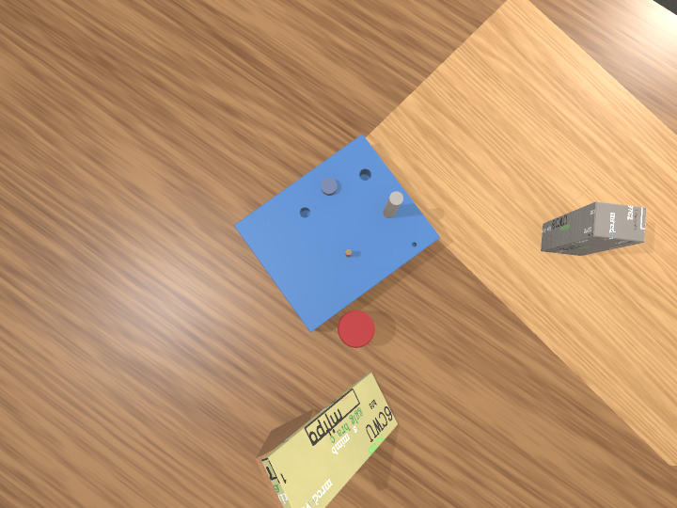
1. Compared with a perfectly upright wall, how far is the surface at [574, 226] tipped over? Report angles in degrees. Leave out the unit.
0
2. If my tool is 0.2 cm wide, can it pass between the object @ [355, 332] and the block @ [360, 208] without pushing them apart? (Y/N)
Y
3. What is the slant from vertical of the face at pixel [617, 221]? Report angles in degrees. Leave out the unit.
90
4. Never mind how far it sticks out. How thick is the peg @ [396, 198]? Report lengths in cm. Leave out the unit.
1.1
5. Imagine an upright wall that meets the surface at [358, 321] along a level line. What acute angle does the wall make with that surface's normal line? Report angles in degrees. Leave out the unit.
0
